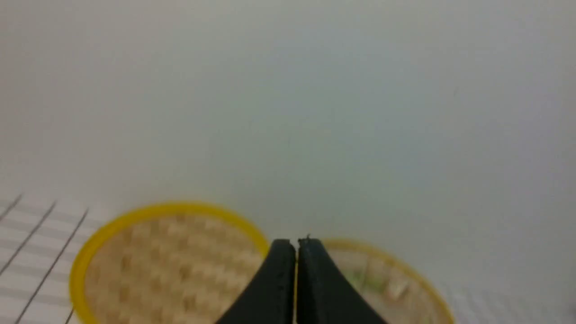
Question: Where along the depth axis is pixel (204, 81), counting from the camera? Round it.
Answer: 54 cm

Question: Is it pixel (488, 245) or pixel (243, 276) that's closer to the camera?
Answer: pixel (243, 276)

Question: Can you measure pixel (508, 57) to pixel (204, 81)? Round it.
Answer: 41 cm

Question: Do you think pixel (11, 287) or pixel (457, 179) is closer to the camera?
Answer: pixel (11, 287)

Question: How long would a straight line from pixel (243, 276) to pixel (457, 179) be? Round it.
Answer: 37 cm

